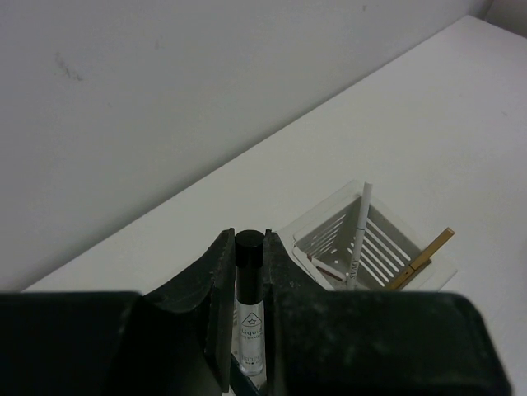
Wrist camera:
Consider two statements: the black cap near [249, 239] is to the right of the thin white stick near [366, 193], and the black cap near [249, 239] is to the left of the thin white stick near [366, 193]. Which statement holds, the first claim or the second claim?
the second claim
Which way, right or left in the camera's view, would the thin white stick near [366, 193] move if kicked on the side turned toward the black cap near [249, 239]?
right
